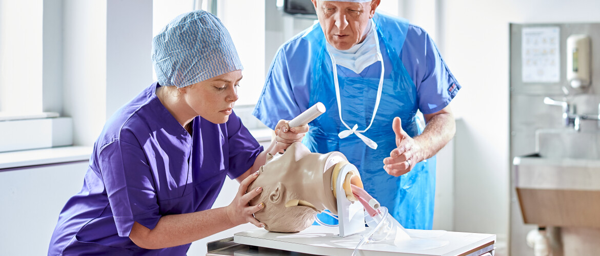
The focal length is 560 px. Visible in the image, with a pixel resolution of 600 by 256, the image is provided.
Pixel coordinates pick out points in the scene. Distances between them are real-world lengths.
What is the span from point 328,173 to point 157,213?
0.41m

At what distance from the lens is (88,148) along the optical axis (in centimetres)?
194

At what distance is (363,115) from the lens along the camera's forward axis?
1777 mm

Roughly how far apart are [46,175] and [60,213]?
1.02 feet

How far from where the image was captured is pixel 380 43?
177 cm

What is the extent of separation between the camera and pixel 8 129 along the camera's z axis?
183 cm

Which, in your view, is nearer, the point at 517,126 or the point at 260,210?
the point at 260,210

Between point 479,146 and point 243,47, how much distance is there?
1.84 metres

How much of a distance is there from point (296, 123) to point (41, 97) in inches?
43.0

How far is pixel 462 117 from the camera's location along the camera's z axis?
389cm

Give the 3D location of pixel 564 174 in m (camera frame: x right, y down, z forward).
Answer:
(1.48, 0.26, 3.11)

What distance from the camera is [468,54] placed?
3.83 m

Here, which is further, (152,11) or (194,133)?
(152,11)

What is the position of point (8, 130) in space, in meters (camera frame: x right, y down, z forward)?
(-0.96, 0.01, 1.83)

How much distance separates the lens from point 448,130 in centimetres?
182

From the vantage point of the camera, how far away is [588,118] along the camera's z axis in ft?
10.9

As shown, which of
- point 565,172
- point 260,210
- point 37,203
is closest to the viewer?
point 260,210

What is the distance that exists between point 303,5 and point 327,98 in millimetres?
807

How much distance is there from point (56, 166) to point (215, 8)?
99cm

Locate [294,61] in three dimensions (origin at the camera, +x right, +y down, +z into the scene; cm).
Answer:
(-2, -21, 179)

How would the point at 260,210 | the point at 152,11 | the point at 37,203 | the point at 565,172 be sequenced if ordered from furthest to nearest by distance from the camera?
the point at 565,172 → the point at 152,11 → the point at 37,203 → the point at 260,210

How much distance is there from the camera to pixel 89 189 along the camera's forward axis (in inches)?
53.8

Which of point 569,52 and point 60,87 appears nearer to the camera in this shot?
point 60,87
